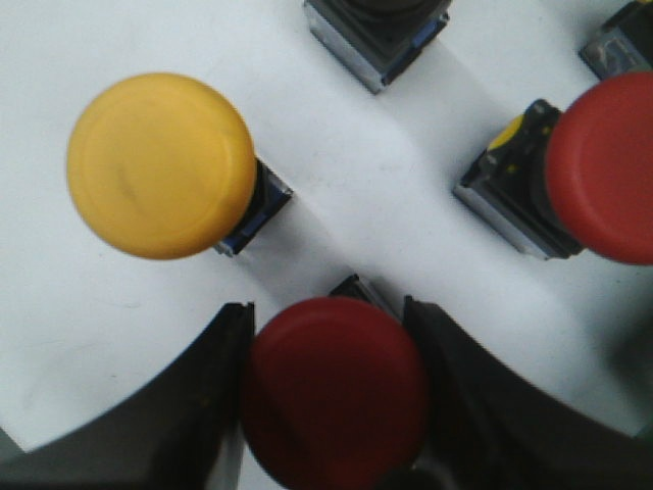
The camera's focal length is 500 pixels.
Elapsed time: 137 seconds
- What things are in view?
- There are red and yellow round caps on dark block-like bases, a pale surface, and black gripper fingers at the bottom.
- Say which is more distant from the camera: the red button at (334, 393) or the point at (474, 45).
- the point at (474, 45)
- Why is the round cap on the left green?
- It isn't green; the round cap on the left is yellow-orange.
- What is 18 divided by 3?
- Six
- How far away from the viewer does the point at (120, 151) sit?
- approximately 10.2 cm
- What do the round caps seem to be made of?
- They seem to be made of plastic.
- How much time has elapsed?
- 137 seconds
